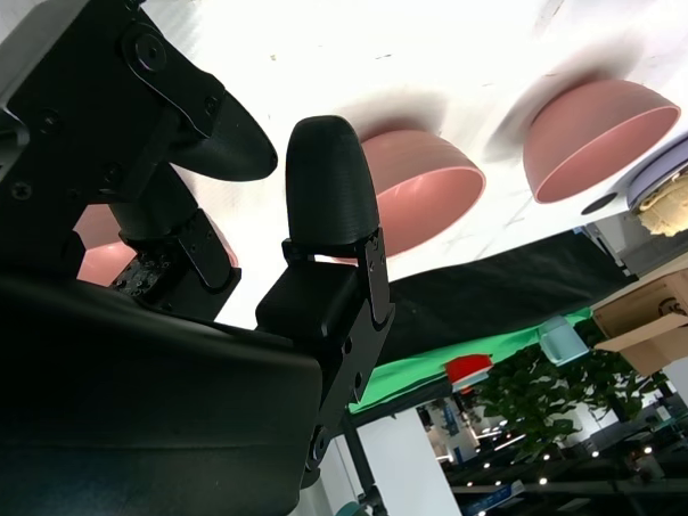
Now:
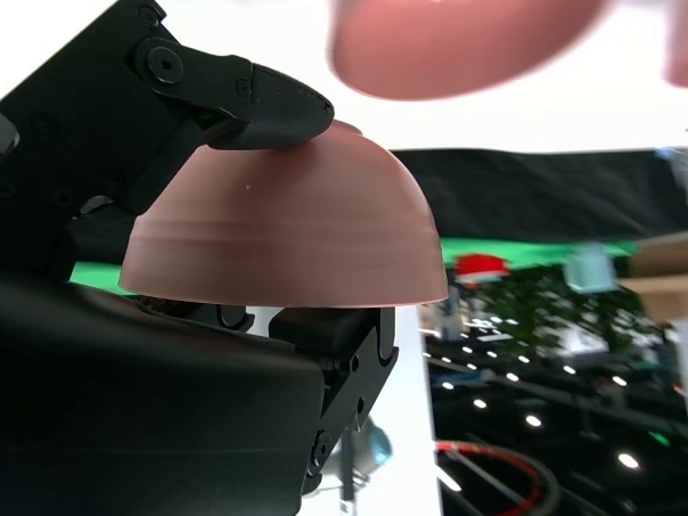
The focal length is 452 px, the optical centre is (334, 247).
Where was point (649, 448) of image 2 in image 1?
out of view
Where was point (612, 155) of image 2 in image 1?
[538, 242]
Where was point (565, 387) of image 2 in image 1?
[600, 475]
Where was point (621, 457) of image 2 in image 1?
out of view
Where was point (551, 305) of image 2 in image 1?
[551, 390]
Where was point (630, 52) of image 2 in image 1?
[513, 176]
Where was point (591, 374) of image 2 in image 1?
[620, 451]
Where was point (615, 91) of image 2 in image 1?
[516, 201]
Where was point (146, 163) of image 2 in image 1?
on the gripper
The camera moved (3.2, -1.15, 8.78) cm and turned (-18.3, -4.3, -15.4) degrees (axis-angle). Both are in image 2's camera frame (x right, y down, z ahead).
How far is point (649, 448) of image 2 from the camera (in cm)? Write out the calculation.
Match in image 1: out of view, so can't triangulate
Depth ≈ 321.6 cm
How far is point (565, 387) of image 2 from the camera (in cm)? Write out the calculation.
Match in image 1: (600, 475)
Lens distortion: small
Corrected for the turn = (600, 475) rotated by (18.3, 4.3, 15.4) degrees = (564, 380)
Disparity in y = 380 − 387 = -7 px, too small to triangulate
Depth ≈ 364.9 cm
